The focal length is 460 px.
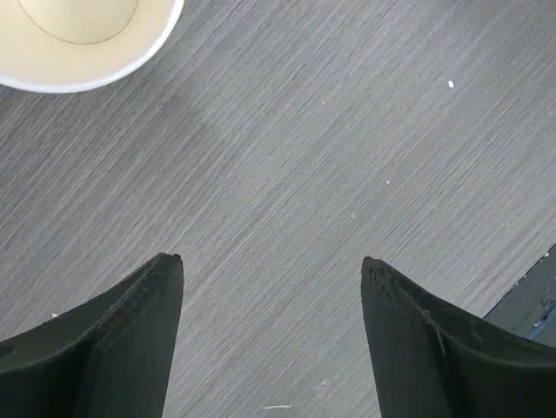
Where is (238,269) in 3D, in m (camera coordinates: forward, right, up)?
(0.321, -0.028, -0.041)

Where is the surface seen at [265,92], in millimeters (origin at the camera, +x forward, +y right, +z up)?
(285, -8, 72)

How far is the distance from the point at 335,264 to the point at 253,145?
11.2 cm

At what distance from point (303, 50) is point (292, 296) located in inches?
6.77

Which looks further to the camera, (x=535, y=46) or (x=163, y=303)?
(x=535, y=46)

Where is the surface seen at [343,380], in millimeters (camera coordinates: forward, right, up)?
(386, 55, -144)

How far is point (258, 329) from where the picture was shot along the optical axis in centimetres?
34.2

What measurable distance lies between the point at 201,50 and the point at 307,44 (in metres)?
0.065

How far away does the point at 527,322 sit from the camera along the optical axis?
424mm

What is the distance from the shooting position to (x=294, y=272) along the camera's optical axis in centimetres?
33.5

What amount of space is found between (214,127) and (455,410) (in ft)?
0.772

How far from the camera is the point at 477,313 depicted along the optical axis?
0.405m

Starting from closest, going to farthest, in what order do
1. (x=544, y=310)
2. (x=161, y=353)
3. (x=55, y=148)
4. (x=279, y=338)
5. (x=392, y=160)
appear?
(x=161, y=353), (x=55, y=148), (x=392, y=160), (x=279, y=338), (x=544, y=310)

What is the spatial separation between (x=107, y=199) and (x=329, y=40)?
167 millimetres

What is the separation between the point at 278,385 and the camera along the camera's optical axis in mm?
366

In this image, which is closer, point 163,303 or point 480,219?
point 163,303

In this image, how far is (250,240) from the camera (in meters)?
0.316

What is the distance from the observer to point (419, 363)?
91mm

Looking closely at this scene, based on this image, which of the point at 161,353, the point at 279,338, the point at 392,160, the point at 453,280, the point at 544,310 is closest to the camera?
the point at 161,353

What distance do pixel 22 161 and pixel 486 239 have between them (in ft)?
1.119

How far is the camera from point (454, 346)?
0.243ft

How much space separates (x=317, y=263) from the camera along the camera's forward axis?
0.338 m

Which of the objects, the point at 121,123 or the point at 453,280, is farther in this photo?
the point at 453,280
